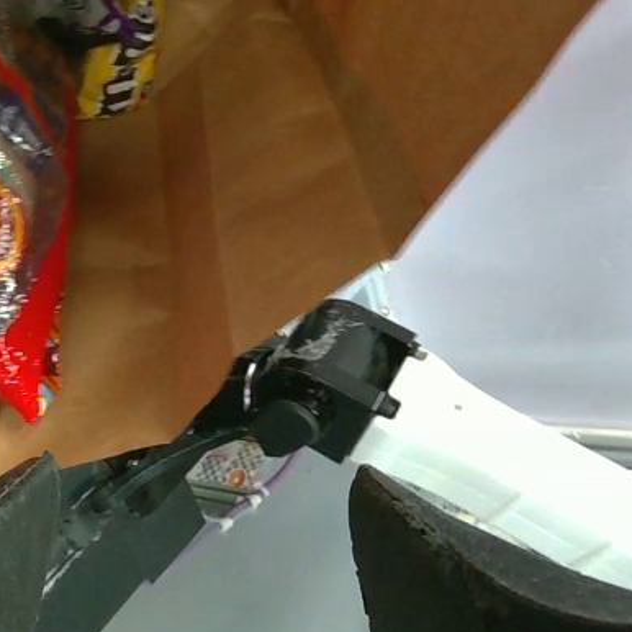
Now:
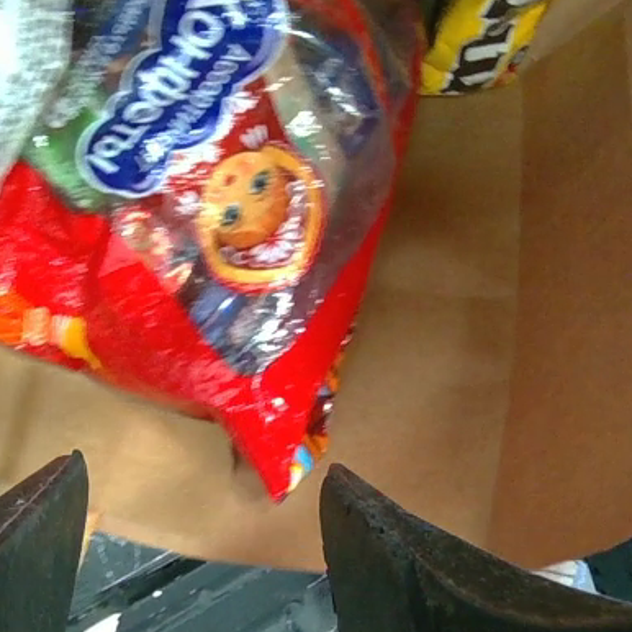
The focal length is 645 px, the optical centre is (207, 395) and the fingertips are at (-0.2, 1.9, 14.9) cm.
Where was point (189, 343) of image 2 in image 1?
out of view
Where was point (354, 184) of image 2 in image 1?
[42, 197]
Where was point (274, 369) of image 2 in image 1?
[12, 331]
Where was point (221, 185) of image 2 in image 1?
out of view
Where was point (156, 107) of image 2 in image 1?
out of view
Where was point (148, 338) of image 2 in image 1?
out of view
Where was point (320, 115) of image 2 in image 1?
[8, 154]
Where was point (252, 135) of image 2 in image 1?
out of view
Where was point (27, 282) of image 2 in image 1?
out of view
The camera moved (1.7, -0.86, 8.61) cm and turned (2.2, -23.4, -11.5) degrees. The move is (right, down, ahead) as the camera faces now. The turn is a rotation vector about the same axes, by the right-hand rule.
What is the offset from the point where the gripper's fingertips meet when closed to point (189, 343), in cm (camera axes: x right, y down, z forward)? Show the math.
In image 1: out of view, so can't triangulate
Depth by eye ≈ 18.6 cm
Right of the camera = (x − centre x) × depth / focal length = (189 − 207) × 18.6 / 645 = -0.5 cm
Down from the camera = (y − centre y) × depth / focal length = (343 − 395) × 18.6 / 645 = -1.5 cm
From the fingertips = (right, down, depth) − fingertips = (-0.5, -1.5, 18.6) − (-0.2, 1.9, 14.9) = (-0.3, -3.4, 3.7) cm
Would closing now pinch that exact spot? no
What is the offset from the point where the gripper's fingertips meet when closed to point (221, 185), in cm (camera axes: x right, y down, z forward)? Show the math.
In image 1: out of view, so can't triangulate
Depth by eye ≈ 17.8 cm
Right of the camera = (x − centre x) × depth / focal length = (221 − 207) × 17.8 / 645 = 0.4 cm
Down from the camera = (y − centre y) × depth / focal length = (185 − 395) × 17.8 / 645 = -5.8 cm
From the fingertips = (right, down, depth) − fingertips = (0.4, -5.8, 17.8) − (-0.2, 1.9, 14.9) = (0.6, -7.7, 2.9) cm
Would closing now pinch that exact spot? no
